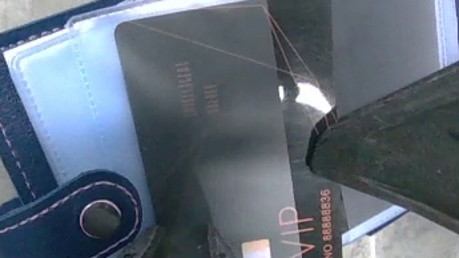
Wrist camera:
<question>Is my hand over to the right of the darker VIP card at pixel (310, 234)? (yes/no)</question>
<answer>no</answer>
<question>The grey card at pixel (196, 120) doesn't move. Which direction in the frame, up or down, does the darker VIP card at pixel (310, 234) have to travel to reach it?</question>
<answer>up</answer>
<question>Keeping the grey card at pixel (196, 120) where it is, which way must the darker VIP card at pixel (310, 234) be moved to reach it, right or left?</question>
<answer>left</answer>
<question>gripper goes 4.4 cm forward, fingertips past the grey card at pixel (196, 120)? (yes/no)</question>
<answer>yes</answer>
